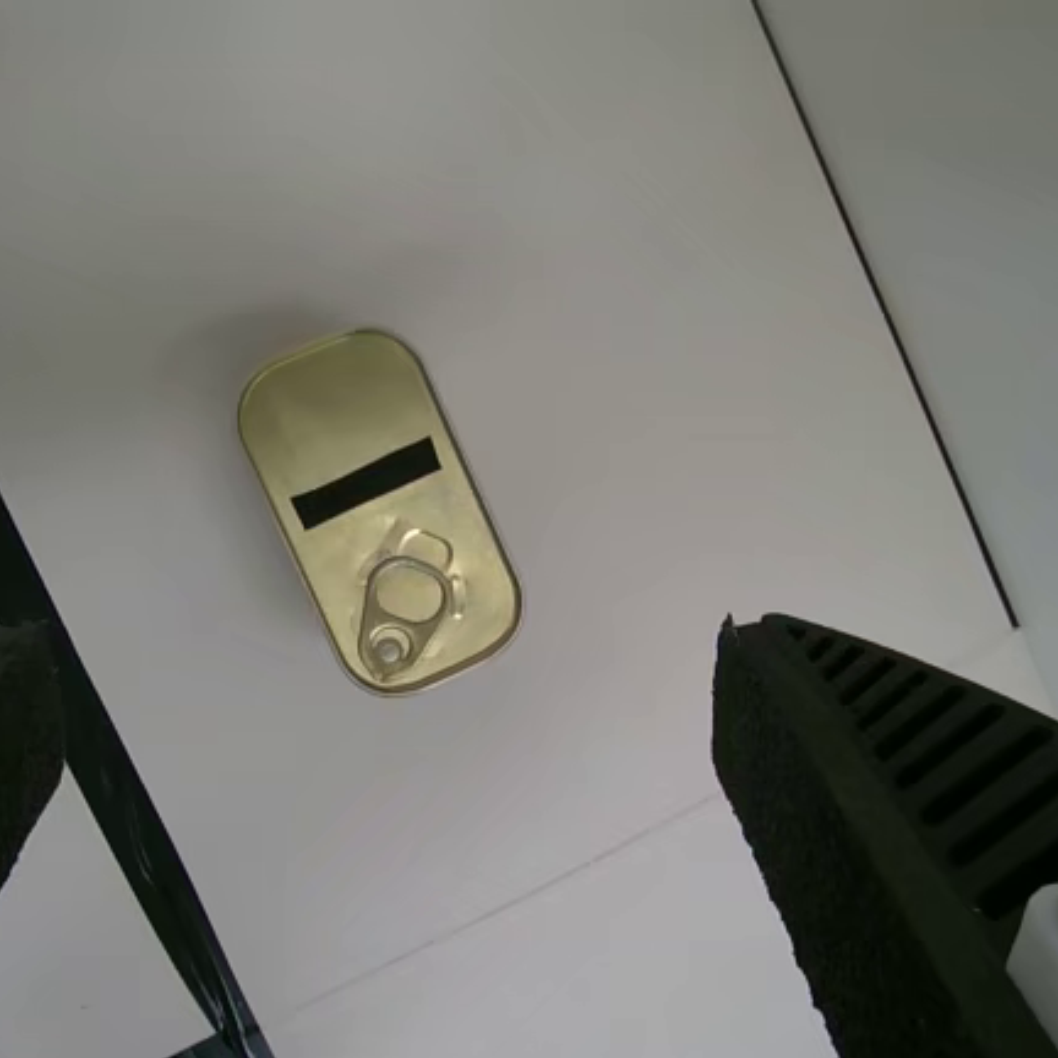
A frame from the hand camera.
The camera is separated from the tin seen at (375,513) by 27 centimetres.
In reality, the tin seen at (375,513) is 6 centimetres wide.
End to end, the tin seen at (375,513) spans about 10 centimetres.
